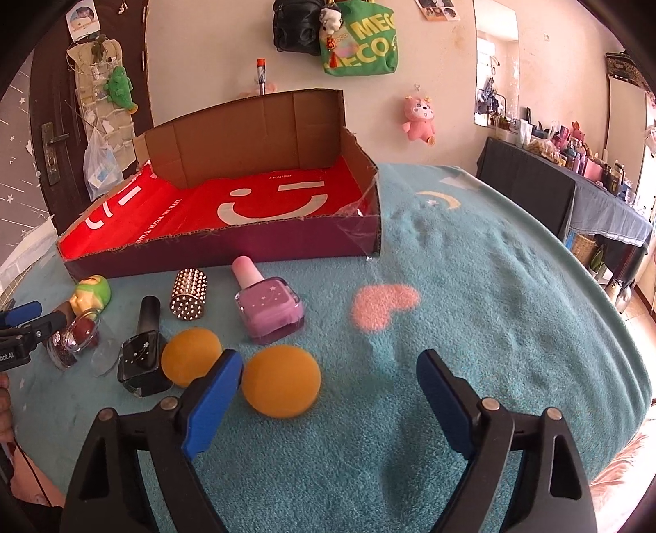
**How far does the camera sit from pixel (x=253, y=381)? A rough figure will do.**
About 4 inches.

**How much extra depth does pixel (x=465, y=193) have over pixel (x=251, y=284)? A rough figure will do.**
About 6 inches.

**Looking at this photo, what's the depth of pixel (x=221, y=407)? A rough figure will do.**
About 3 inches.

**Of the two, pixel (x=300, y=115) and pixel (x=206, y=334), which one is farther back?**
Pixel (x=300, y=115).

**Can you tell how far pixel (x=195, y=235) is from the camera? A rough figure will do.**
About 6 inches.

